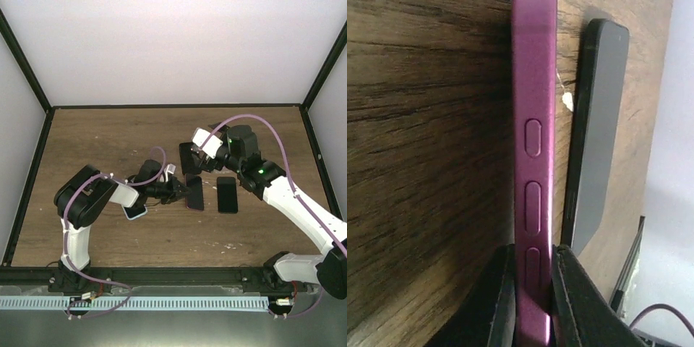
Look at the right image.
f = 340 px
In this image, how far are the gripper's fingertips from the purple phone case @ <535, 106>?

About 1.9 in

